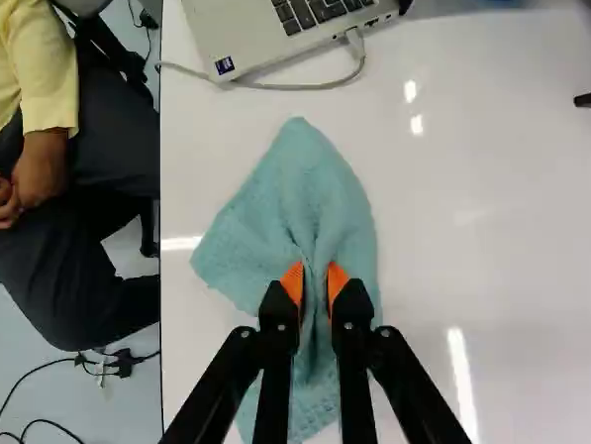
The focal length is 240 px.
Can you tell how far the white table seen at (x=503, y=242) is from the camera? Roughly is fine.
Around 21 centimetres

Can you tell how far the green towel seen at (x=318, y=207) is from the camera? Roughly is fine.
Around 20 centimetres

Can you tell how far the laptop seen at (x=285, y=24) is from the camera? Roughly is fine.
Around 27 centimetres

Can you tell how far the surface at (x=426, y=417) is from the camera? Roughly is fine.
Around 8 centimetres

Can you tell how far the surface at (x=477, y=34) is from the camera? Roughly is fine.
Around 25 centimetres

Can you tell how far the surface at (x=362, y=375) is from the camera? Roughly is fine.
Around 10 centimetres

